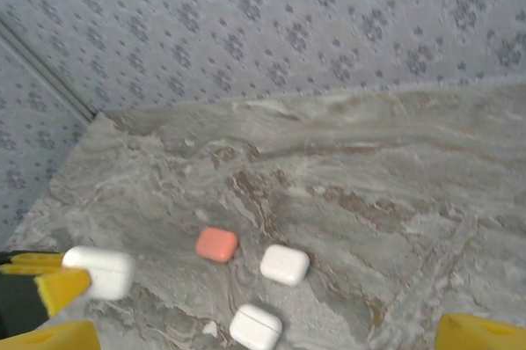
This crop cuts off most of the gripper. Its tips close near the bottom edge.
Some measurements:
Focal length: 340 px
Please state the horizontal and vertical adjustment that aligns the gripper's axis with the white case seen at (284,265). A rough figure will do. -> right 2 cm / down 18 cm
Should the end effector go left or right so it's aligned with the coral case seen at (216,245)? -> left
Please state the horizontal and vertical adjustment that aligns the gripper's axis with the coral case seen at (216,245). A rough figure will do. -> left 7 cm / down 19 cm
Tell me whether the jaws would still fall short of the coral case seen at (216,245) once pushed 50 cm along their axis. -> no
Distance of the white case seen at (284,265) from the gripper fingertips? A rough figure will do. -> approx. 33 cm
